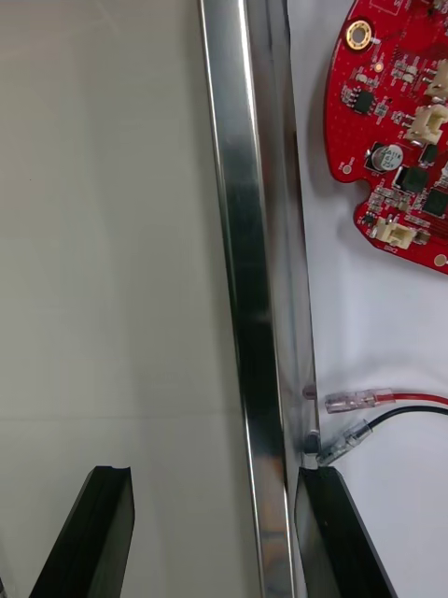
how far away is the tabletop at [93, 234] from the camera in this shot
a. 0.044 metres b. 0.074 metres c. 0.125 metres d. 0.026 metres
c
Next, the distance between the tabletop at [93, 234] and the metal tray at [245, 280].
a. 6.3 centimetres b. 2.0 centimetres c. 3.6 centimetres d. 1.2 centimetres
a
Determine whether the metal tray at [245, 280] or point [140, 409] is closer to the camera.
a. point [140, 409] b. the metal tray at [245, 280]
b
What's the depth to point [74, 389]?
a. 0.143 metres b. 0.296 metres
a
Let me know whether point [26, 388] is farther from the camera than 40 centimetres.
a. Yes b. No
b
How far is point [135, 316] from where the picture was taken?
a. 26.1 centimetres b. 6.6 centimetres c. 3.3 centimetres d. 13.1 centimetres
d
